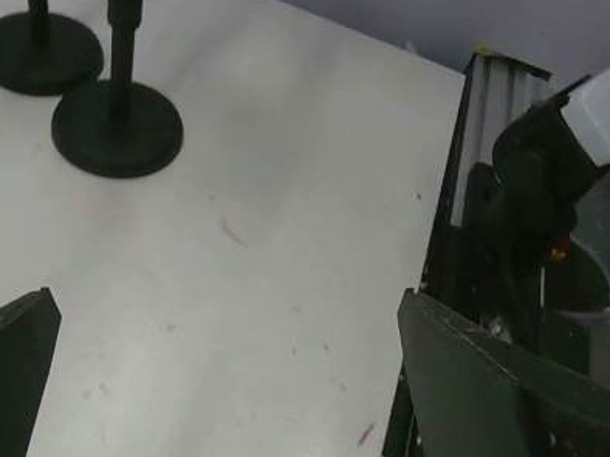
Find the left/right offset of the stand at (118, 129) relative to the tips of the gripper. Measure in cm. Left 10.4 cm
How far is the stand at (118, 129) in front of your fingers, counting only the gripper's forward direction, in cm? 30.6 cm
